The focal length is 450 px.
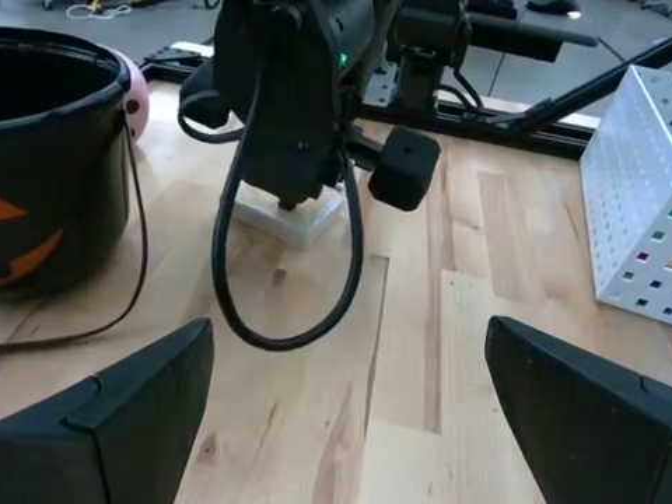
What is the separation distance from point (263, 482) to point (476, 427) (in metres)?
0.131

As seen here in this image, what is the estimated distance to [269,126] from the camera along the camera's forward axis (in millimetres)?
228

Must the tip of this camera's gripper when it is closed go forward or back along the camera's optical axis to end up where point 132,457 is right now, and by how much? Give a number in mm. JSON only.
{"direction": "back", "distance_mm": 43}

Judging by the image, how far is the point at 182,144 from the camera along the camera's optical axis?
49.3cm

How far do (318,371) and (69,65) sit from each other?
290 mm

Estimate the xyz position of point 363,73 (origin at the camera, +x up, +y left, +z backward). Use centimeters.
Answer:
(10.8, -1.6, -27.5)

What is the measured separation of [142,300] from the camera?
1.038ft

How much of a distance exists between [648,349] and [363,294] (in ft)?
0.717

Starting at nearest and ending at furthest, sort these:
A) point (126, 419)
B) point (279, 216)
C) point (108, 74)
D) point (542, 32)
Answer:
point (126, 419)
point (108, 74)
point (279, 216)
point (542, 32)

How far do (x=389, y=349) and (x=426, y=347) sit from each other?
27 mm

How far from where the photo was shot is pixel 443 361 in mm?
313

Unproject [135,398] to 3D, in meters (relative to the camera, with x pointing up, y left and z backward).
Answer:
(-0.022, 0.030, -0.067)

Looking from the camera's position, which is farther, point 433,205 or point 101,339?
point 433,205

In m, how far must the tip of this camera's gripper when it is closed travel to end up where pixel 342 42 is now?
0.146

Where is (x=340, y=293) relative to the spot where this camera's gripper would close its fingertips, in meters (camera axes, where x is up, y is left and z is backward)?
(-0.012, 0.001, -0.241)

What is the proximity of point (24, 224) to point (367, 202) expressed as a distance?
0.295 m

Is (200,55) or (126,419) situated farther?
(200,55)

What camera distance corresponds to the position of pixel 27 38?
32.6 centimetres

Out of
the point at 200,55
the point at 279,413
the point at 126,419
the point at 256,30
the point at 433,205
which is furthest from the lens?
the point at 200,55

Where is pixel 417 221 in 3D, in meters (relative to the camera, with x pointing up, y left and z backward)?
(0.029, -0.078, -0.440)

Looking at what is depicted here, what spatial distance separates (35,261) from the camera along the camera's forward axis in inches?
10.58

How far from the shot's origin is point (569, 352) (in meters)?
0.087

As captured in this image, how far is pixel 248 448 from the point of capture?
24.6 centimetres

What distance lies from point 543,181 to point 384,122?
0.211 metres

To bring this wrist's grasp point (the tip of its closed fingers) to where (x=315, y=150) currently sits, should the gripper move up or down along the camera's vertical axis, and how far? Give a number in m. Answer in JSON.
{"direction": "up", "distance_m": 0.076}

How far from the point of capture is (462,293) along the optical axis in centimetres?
37.0

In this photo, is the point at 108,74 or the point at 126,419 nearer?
the point at 126,419
